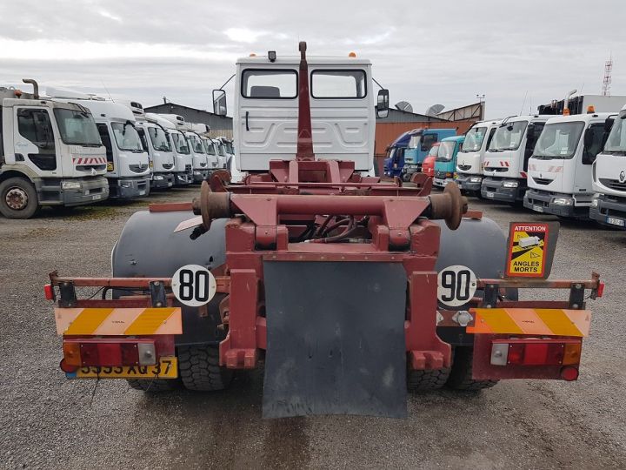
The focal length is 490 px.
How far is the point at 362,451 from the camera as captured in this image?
273 centimetres

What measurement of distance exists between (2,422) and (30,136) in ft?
31.7

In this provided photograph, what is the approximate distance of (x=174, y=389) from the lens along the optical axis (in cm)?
332

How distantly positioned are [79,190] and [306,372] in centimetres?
1086

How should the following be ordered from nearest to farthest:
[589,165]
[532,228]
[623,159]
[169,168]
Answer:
[532,228]
[623,159]
[589,165]
[169,168]

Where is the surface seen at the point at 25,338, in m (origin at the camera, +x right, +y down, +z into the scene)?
(-2.48, 0.89, 4.27)

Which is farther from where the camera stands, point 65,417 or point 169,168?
point 169,168

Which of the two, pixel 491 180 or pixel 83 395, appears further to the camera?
pixel 491 180

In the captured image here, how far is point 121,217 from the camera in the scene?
1216 centimetres

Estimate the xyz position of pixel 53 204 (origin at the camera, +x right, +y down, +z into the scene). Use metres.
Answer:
(-5.99, -0.71, 11.42)

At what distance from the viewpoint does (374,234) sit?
256 centimetres

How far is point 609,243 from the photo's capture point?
8.99 meters

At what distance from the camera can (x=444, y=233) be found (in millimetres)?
3057

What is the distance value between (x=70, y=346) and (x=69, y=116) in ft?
34.3

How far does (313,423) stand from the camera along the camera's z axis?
2986 mm

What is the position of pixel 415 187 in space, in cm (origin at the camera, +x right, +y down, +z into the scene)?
(66, -30, 318)

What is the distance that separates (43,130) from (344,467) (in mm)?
10904

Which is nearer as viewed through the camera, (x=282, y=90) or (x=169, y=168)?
(x=282, y=90)

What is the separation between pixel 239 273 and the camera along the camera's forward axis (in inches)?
89.4

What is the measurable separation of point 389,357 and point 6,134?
11.4 meters

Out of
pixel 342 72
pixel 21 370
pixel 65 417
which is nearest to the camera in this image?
pixel 65 417

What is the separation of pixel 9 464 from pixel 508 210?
14.0 meters

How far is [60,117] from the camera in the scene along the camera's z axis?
11.0 meters
